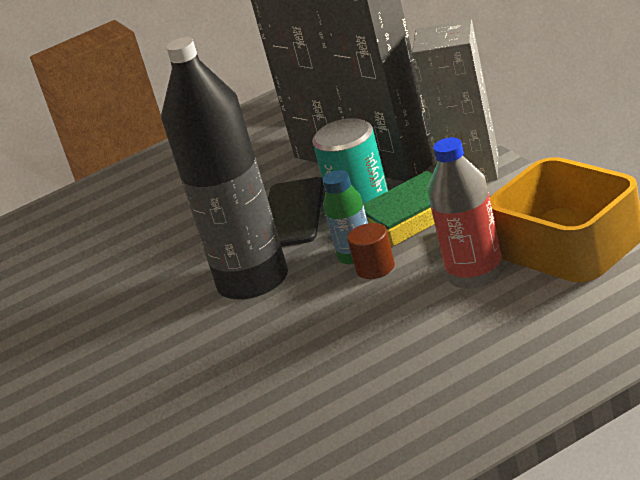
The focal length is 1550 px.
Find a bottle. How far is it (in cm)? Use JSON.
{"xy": [221, 177], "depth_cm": 171.3}
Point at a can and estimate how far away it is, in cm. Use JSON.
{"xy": [351, 155], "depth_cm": 182.9}
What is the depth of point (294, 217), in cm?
191.4
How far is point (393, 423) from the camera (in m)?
1.540
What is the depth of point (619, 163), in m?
3.639
